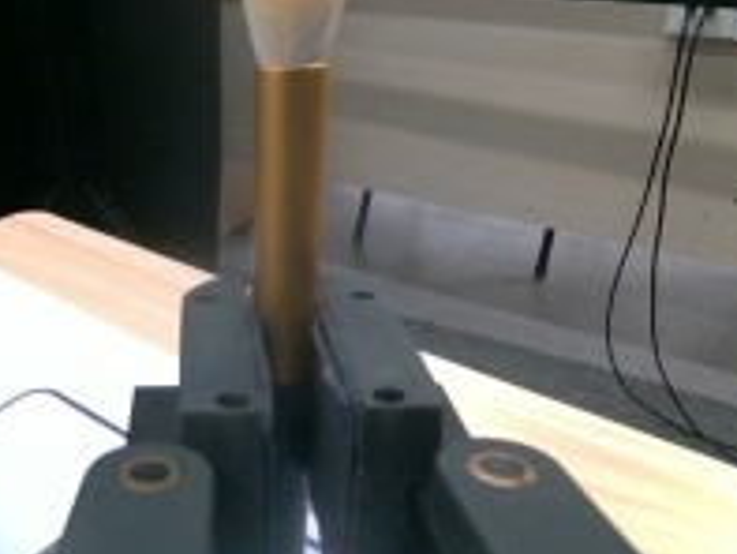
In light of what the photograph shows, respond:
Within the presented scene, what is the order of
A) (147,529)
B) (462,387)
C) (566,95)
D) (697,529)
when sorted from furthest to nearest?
(566,95) → (462,387) → (697,529) → (147,529)

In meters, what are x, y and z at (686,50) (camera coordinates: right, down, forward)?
(0.434, -0.317, 1.252)

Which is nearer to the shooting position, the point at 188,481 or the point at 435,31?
the point at 188,481

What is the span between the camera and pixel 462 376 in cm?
41.3

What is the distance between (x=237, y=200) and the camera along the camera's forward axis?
6.230 feet

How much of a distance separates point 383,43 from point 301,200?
4.788 feet

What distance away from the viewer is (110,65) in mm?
1337

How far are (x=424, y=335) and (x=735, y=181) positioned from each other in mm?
575

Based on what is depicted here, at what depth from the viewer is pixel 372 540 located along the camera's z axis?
0.079 metres

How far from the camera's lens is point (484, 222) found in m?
2.024

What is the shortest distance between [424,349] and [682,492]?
122.5 cm

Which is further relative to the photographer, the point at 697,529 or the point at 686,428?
the point at 686,428

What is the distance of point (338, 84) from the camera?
61.94 inches

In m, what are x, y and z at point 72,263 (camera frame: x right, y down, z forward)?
(-0.193, -0.009, 0.508)

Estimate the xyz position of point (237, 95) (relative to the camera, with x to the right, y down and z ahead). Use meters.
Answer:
(-0.282, -0.387, 1.721)

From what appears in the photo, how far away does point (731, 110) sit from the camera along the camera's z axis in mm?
1277

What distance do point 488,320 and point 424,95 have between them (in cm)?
45.8

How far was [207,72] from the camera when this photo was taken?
4.058ft

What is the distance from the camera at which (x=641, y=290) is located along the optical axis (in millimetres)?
1691

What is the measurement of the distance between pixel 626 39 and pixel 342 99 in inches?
20.22

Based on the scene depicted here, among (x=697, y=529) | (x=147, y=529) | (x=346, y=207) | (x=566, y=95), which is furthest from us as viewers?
(x=346, y=207)

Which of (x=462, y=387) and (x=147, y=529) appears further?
(x=462, y=387)

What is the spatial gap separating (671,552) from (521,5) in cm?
115.7
